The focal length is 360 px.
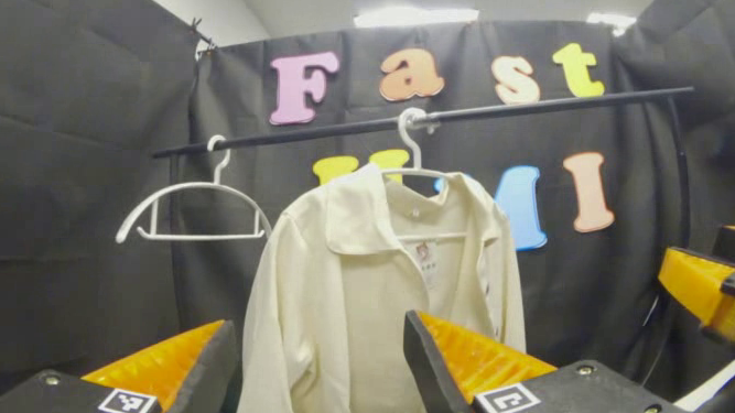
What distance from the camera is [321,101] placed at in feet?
4.118

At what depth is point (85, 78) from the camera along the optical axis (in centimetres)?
75.5

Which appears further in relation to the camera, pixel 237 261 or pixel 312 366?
pixel 237 261

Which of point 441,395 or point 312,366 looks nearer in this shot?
point 441,395

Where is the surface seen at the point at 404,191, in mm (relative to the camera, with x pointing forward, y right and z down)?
(489, 52, -23)

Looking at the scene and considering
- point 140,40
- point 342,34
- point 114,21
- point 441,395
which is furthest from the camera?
point 342,34

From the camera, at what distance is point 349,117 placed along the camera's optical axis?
4.015 ft

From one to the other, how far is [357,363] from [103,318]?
0.828 metres

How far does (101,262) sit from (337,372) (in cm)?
83.6

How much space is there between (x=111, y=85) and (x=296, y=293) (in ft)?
3.426

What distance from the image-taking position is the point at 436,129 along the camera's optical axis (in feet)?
3.796

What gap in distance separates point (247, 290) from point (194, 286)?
0.201 meters

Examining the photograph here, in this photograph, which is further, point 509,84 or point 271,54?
point 271,54

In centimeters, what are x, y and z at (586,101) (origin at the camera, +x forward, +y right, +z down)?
(44.2, 34.2, -15.8)

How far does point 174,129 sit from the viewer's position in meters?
1.173

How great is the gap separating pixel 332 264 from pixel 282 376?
6.42 inches

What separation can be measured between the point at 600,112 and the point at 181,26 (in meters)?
1.748

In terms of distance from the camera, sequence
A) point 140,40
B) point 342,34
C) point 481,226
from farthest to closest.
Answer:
point 342,34 → point 140,40 → point 481,226

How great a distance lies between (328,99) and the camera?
1255mm

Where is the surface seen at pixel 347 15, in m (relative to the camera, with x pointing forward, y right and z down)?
(3.027, -0.144, -2.135)

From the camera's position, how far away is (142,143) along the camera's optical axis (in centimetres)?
100.8

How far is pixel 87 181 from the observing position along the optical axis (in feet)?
2.562

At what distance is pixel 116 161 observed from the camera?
2.922 ft
